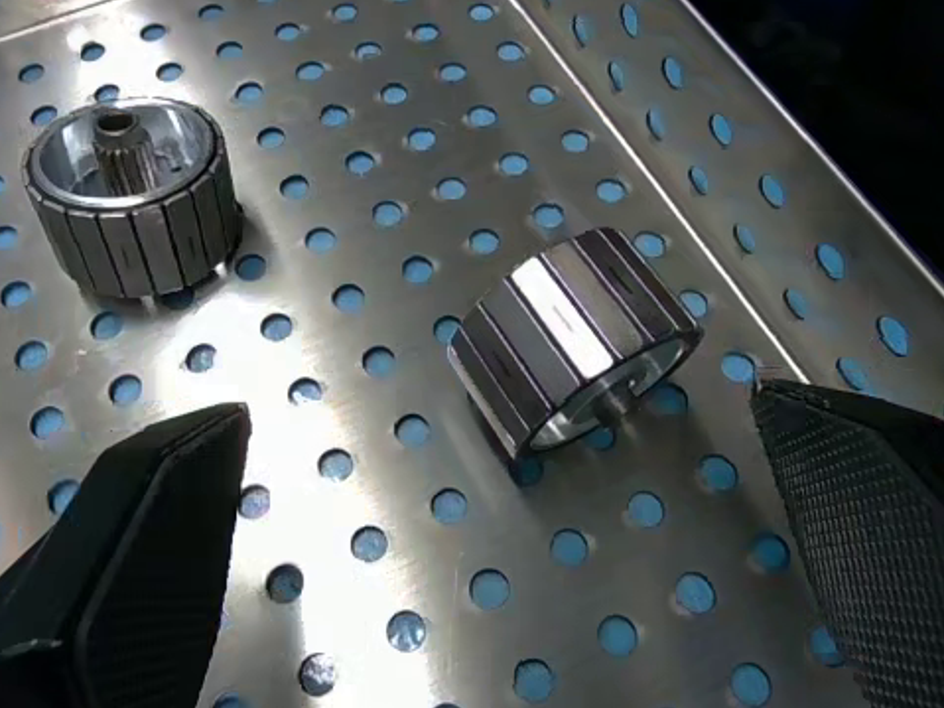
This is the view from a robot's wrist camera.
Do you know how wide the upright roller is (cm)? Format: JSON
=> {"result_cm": 4}
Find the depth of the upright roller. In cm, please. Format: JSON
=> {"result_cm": 14}
